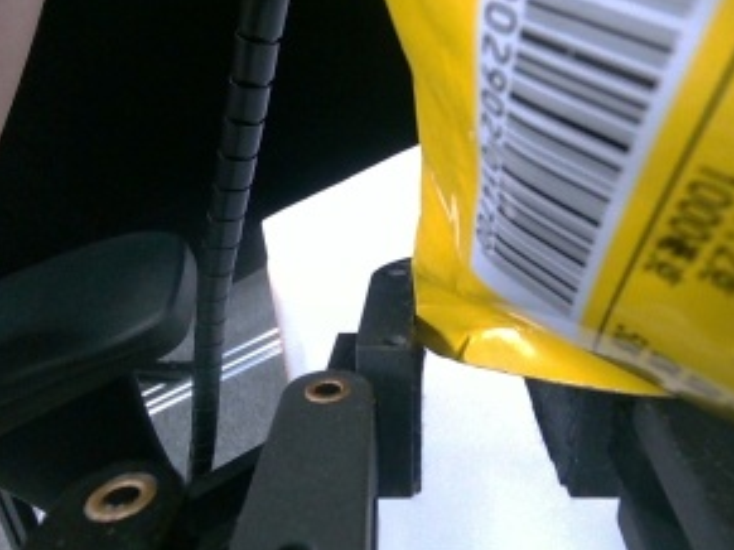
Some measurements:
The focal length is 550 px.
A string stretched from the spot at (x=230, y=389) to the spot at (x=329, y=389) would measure 1261 millimetres.
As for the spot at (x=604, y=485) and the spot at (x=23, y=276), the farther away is the spot at (x=23, y=276).
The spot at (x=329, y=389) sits 75 millimetres from the camera.
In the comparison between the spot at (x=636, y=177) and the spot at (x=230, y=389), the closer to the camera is the spot at (x=636, y=177).
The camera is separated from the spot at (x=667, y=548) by 63 millimetres.
